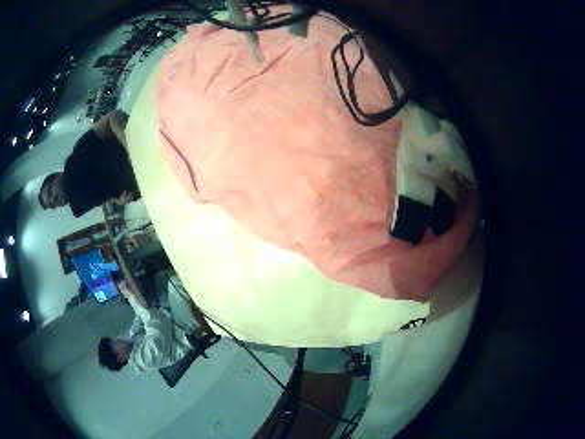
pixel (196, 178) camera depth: 19 cm.
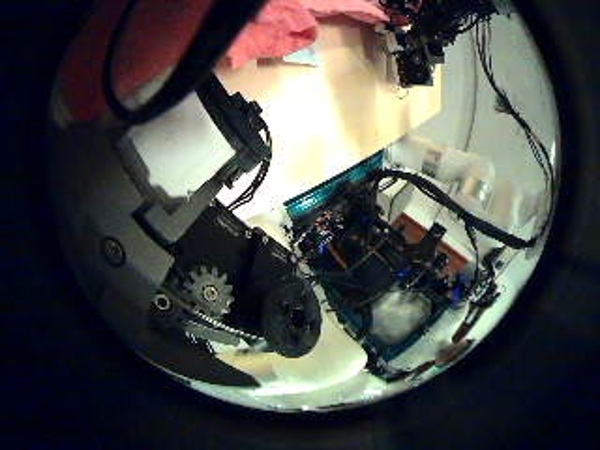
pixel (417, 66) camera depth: 17 cm.
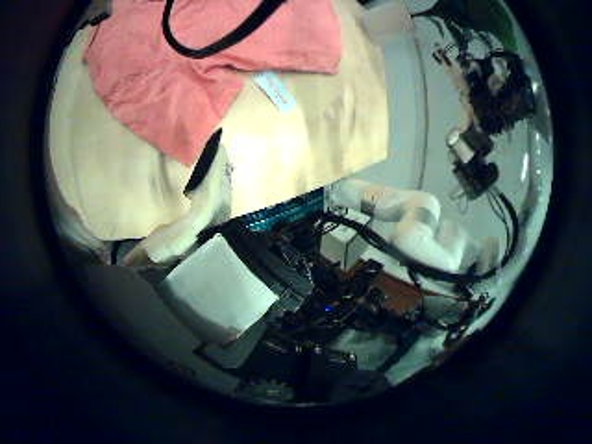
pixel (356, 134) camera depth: 43 cm.
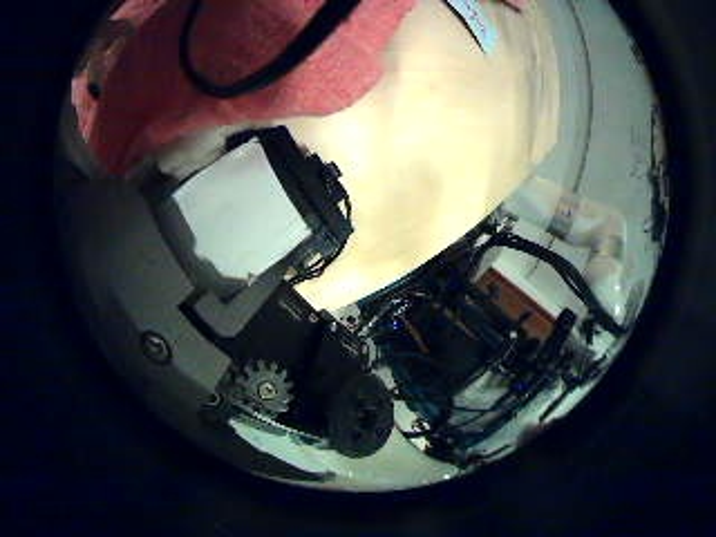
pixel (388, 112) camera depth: 8 cm.
